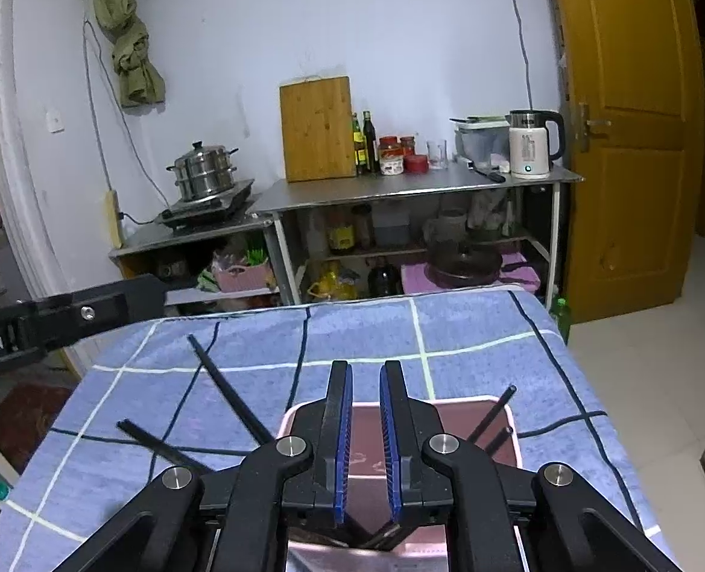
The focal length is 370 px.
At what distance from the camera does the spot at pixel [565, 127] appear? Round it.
The spot at pixel [565, 127] sits about 45 inches away.
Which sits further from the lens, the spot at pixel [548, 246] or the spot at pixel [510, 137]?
The spot at pixel [548, 246] is the more distant one.
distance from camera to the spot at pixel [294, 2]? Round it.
49 inches from the camera.
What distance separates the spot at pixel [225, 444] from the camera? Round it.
Somewhere near 15 inches.
